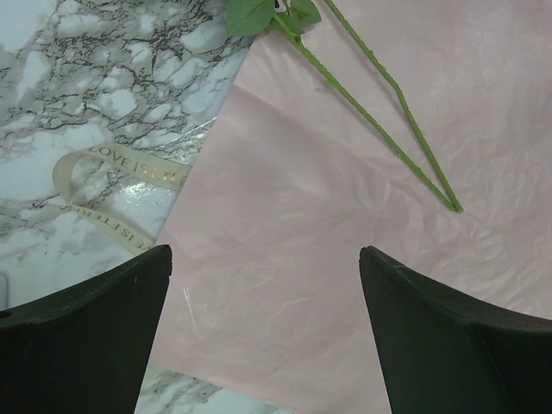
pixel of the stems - 388,138
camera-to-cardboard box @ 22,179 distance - Not found
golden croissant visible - 0
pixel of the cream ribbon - 121,159
